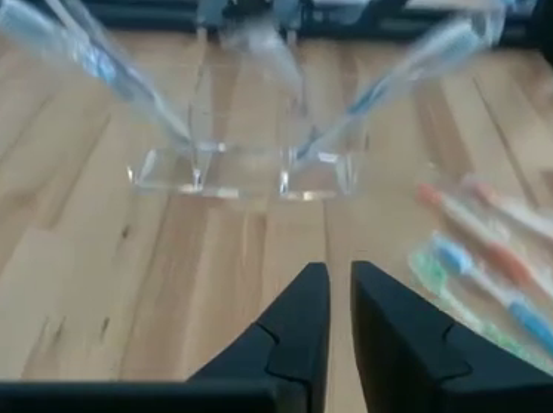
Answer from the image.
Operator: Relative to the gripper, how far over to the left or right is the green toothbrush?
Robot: right: 0.080 metres
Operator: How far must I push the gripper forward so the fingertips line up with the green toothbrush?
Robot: around 0.198 metres
